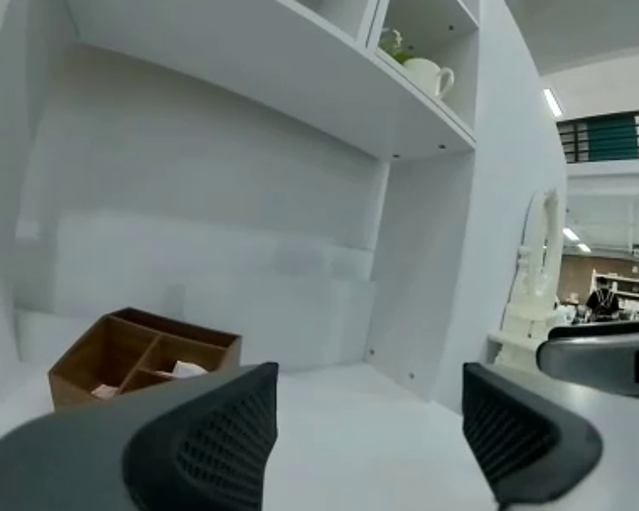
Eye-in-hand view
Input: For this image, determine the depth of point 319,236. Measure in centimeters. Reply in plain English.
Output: Seen from the camera, point 319,236 lies at a depth of 56 centimeters.
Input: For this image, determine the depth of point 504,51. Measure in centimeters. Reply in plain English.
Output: Point 504,51 appears at a camera distance of 83 centimeters.
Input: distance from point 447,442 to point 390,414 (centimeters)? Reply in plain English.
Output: Measured point to point, point 447,442 and point 390,414 are 11 centimeters apart.
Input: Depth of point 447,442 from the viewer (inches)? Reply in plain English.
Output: Point 447,442 appears at a camera distance of 12 inches.
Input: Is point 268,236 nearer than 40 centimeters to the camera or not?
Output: no
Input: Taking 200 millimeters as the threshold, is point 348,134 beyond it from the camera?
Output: yes
